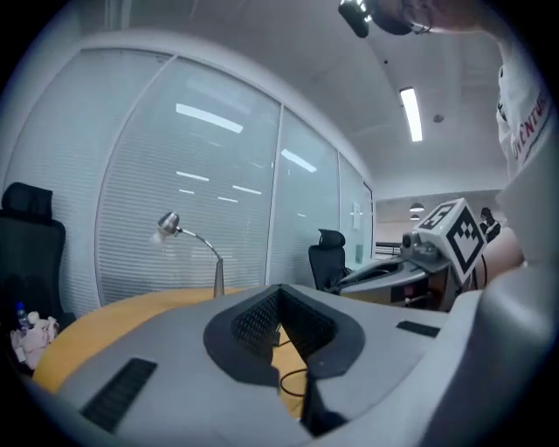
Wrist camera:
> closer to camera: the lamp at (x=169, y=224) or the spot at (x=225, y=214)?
the lamp at (x=169, y=224)
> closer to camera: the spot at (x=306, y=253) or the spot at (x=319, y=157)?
the spot at (x=306, y=253)
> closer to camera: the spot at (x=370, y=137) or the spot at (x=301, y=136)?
the spot at (x=301, y=136)
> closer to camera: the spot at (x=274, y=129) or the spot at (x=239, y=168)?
the spot at (x=239, y=168)
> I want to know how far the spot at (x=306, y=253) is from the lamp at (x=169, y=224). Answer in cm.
112.0 cm
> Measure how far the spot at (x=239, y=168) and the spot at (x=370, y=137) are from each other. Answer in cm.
294.2 cm
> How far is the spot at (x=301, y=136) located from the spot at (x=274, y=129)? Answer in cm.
36.9 cm
